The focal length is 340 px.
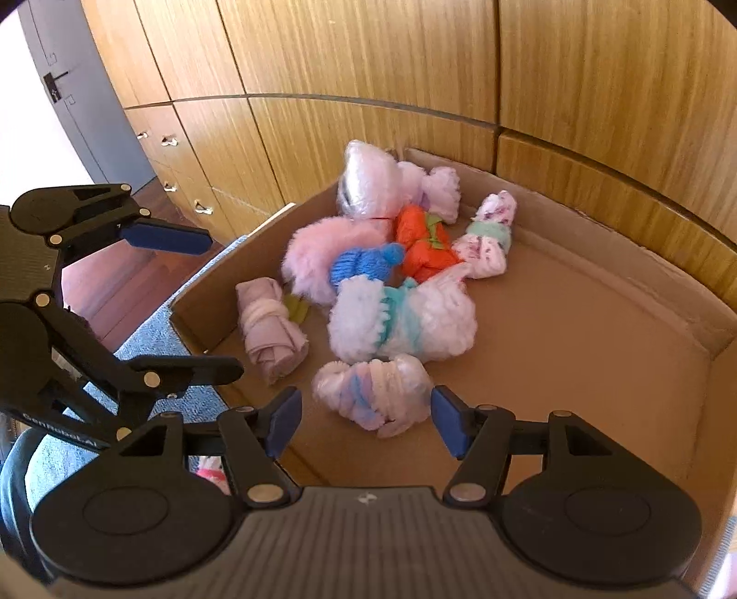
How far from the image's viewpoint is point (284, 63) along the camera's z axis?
0.286 metres

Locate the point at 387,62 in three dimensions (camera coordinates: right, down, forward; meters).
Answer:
(0.019, -0.199, 0.217)

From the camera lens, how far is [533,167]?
0.656ft

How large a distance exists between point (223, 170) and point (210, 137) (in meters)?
0.076

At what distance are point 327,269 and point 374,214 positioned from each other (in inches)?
1.94

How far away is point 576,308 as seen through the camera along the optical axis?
180 mm

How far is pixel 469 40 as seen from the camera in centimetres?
16.1

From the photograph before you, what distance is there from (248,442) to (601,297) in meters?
0.213

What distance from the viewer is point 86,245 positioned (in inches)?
5.12

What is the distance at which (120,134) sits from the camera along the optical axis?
47.23 inches

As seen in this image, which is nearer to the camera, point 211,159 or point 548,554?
point 548,554

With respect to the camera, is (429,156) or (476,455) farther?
(429,156)

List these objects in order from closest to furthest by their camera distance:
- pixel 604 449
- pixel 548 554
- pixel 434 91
1. pixel 548 554
2. pixel 604 449
3. pixel 434 91

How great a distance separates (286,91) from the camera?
1.054 feet

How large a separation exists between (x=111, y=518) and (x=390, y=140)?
0.318 meters

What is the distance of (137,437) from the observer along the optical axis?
67 mm

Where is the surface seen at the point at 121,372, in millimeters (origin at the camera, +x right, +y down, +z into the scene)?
(-90, 22, 102)

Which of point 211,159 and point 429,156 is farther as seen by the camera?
point 211,159

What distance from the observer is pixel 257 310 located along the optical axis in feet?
0.615

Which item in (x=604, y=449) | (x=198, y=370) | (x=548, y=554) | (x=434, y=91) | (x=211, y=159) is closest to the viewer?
(x=548, y=554)

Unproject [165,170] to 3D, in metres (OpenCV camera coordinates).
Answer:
(-0.633, -0.458, 0.890)

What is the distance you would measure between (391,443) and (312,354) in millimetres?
70

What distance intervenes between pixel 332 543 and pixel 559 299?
7.66 inches
